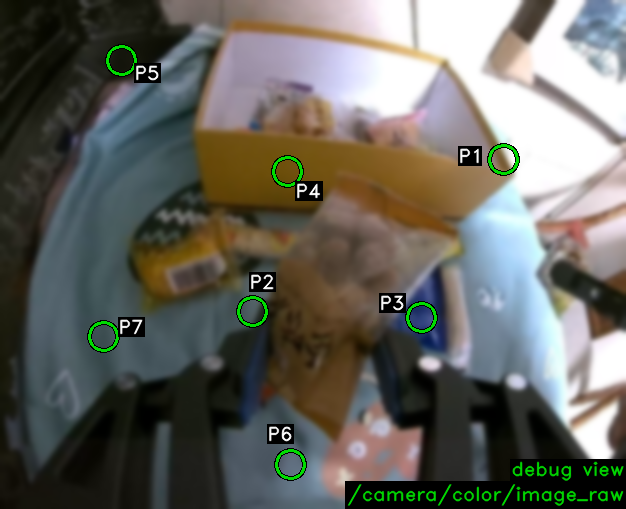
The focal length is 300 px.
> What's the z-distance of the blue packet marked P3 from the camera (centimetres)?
27.1 cm
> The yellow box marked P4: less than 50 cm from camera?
yes
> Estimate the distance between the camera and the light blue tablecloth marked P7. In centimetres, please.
23.1 cm
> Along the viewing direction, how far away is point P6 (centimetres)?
21.9 cm
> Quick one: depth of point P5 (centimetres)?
28.7 cm
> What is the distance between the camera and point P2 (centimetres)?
27.4 cm
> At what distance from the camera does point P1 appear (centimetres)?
27.4 cm
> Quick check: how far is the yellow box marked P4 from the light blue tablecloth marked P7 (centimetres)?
24.2 cm
